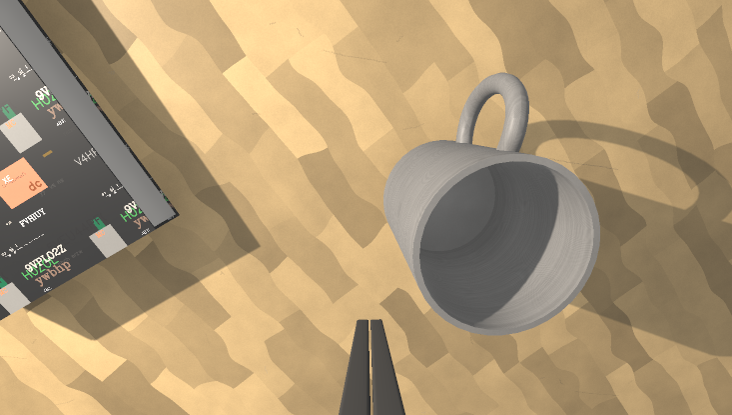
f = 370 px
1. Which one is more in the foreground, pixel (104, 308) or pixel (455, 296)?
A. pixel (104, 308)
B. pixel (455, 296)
B. pixel (455, 296)
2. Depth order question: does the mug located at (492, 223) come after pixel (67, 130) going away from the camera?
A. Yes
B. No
A. Yes
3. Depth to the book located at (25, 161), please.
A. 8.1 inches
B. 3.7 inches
A. 8.1 inches
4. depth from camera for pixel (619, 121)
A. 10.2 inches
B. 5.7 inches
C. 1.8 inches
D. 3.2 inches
A. 10.2 inches
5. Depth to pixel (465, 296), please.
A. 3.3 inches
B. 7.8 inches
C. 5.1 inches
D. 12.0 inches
B. 7.8 inches
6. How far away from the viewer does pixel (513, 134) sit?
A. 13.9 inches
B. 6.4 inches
B. 6.4 inches
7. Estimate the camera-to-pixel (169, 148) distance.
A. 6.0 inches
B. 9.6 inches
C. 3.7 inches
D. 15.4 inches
B. 9.6 inches
